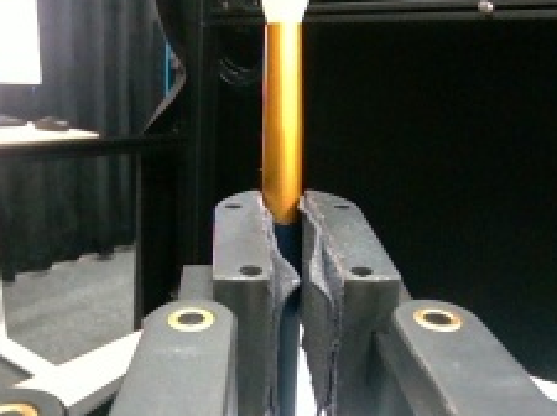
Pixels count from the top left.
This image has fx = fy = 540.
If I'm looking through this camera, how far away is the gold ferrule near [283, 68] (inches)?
Approximately 4.2 inches
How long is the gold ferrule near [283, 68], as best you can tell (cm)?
Approximately 4.0 centimetres
